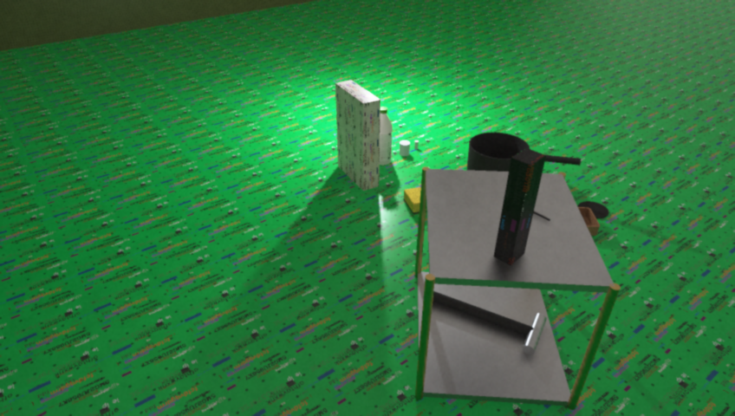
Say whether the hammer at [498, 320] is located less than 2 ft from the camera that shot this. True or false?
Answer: false
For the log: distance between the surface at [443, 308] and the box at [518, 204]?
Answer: roughly 1.6 ft
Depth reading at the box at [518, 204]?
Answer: roughly 2.8 ft
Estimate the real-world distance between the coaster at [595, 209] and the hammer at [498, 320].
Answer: roughly 2.1 ft
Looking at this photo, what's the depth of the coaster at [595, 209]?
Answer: roughly 5.3 ft
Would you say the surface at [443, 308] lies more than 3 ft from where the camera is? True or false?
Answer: true
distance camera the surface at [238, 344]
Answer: roughly 3.9 ft
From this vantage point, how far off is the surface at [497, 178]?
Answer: roughly 3.8 ft
